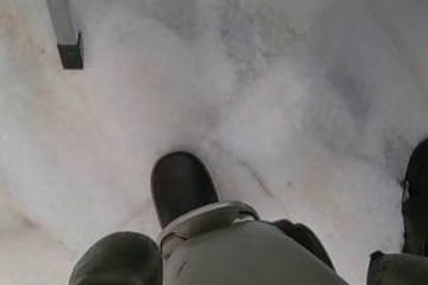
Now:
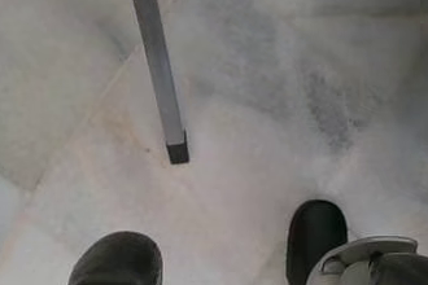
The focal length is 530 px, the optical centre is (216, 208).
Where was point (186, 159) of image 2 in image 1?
[80, 66]
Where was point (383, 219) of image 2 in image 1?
[281, 158]
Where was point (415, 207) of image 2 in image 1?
[315, 151]
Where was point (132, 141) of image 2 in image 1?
[26, 39]
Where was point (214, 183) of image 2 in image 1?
[110, 96]
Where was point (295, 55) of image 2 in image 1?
out of view
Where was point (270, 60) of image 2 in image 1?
out of view
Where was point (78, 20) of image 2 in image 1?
out of view
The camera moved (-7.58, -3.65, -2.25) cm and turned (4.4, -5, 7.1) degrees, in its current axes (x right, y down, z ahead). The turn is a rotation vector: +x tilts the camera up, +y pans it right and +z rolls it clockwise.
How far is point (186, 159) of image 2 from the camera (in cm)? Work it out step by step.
Match in image 1: (80, 66)
Lens distortion: small
Without the rotation = (80, 66) rotated by (-4.4, 5, -7.1) degrees = (117, 125)
Shift in x = 117 - 186 = -69 px
Pixels from centre = 117 - 216 = -99 px
Depth = (focal length * move right - pixels from centre * move ahead) / shift = (530 * (-7.58) - (-99) * (-2.25)) / (-69) = (-4017.4 - 222.75) / (-69) = -4240.15 / (-69) = 61.5 cm
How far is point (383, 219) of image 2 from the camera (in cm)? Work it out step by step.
Match in image 1: (281, 158)
Lens distortion: small
Without the rotation = (281, 158) rotated by (-4.4, 5, -7.1) degrees = (324, 188)
Shift in x = 324 - 383 = -59 px
Pixels from centre = 324 - 216 = 108 px
Depth = (focal length * move right - pixels from centre * move ahead) / shift = (530 * (-7.58) - 108 * (-2.25)) / (-59) = (-4017.4 - (-243)) / (-59) = -3774.4 / (-59) = 64.0 cm
